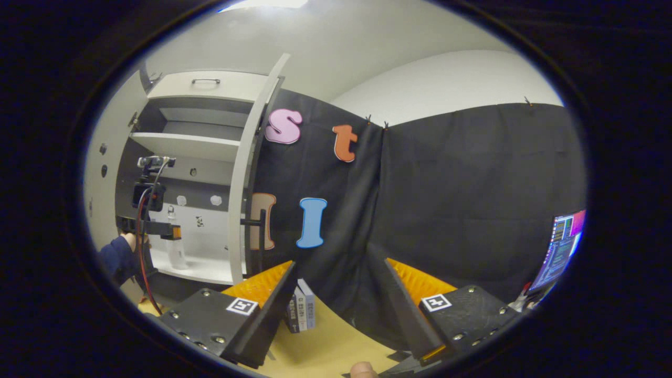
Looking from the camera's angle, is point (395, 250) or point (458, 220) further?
point (395, 250)

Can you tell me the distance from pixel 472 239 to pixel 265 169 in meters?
0.951

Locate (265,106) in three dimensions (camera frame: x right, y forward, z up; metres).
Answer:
(-0.199, 0.388, 0.274)

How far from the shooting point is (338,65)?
1.333 meters

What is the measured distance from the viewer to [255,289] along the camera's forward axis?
8.9cm

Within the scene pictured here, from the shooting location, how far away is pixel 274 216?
72.4 cm

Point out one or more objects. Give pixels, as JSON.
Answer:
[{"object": "wooden desk", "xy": [336, 349]}]

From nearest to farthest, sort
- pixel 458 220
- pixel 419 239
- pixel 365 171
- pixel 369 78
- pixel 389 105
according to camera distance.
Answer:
pixel 458 220
pixel 419 239
pixel 365 171
pixel 389 105
pixel 369 78

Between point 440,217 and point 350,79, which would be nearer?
point 440,217

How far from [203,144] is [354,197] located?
758mm

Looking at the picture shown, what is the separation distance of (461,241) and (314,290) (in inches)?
31.23

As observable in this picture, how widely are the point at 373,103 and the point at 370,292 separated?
1.749 metres

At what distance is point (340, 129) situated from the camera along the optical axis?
36.01 inches

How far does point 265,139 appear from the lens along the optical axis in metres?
0.699

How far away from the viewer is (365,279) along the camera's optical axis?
2.969 ft

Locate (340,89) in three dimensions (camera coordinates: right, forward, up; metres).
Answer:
(0.056, 1.788, 1.500)

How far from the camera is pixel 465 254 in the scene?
489mm

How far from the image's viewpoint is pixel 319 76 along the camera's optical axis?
1.534 meters
